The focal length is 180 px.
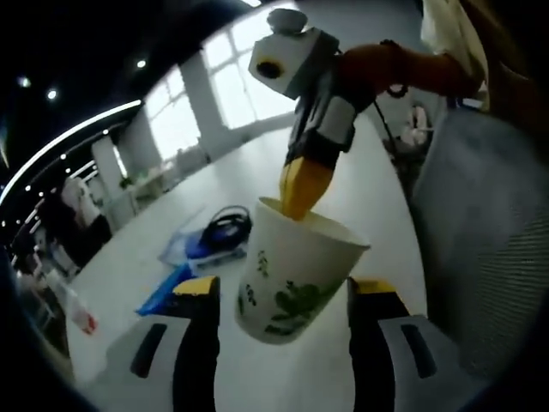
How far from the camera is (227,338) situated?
16.6 cm

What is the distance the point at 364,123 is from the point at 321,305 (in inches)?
50.95

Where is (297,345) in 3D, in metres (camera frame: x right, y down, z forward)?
(0.016, 0.150, 0.144)

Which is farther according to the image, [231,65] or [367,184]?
[231,65]

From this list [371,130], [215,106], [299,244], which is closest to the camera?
[299,244]

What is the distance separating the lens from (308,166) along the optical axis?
0.376ft

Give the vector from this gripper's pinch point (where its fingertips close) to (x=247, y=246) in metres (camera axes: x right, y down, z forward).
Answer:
(-0.056, 0.028, 0.180)

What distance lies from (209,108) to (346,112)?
320.1 cm

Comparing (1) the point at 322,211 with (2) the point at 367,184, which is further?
(2) the point at 367,184

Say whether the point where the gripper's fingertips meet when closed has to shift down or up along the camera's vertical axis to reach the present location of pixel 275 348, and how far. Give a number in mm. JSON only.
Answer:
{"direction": "down", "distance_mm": 106}

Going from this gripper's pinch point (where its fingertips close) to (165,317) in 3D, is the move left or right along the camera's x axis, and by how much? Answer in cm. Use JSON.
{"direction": "left", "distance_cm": 4.9}

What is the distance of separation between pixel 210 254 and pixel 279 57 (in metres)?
0.320

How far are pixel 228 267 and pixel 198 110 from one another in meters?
3.305

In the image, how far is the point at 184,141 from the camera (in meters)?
3.285

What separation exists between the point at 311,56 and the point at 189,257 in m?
0.370

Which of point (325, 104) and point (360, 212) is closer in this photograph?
point (325, 104)

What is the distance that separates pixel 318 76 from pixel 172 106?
13.255ft

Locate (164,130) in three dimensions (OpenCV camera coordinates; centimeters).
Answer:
(-270.5, -161.9, 333.8)

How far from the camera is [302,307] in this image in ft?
0.287

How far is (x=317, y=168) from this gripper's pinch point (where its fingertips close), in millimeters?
77

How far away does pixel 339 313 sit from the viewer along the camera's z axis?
0.164 metres

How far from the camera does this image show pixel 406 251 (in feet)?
0.648

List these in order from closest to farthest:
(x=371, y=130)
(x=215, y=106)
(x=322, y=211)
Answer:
(x=322, y=211), (x=371, y=130), (x=215, y=106)

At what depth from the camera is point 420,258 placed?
0.178 metres

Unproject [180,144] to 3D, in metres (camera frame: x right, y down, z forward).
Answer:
(-2.181, -1.220, 3.367)

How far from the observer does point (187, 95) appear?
103.60 inches

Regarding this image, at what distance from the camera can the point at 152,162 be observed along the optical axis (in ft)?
13.141
